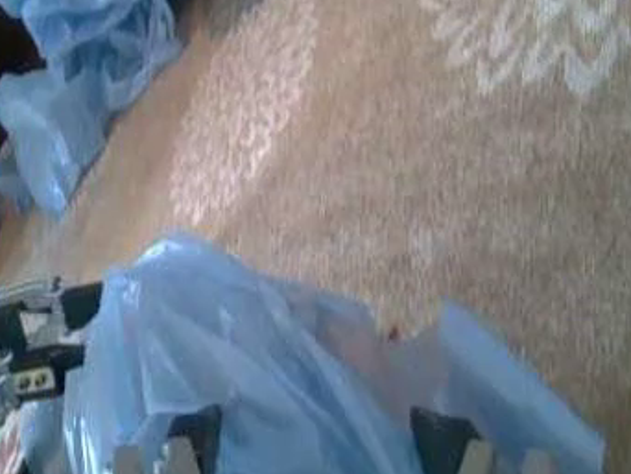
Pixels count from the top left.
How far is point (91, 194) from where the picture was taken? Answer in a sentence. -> Relative to the camera, point (91, 194) sits at a depth of 49 inches.
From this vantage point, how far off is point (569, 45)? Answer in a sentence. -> The distance between the camera and point (569, 45) comes out to 21 inches.
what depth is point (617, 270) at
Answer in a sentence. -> Seen from the camera, point (617, 270) lies at a depth of 17 inches.
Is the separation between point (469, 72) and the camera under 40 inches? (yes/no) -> Yes
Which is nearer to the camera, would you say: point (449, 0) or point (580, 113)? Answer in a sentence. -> Of the two, point (449, 0) and point (580, 113), the one nearest the camera is point (580, 113).
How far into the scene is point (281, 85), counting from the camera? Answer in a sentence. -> The estimated depth of point (281, 85) from the camera is 34 inches.
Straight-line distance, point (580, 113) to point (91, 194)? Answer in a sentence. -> Taking depth into account, point (580, 113) and point (91, 194) are 40 inches apart.
